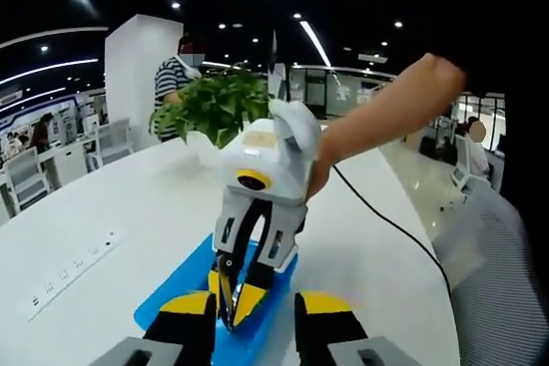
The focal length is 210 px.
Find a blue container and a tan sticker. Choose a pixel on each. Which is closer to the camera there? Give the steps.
Blue container: pixel (237, 349), depth ≈ 18.1 cm
Tan sticker: pixel (255, 138), depth ≈ 15.3 cm
Depths: 15.3 < 18.1
Closer: tan sticker
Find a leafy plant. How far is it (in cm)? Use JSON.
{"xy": [228, 98], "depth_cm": 52.2}
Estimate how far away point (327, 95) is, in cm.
528.9
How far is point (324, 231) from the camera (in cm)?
36.9
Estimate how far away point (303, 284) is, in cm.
26.4
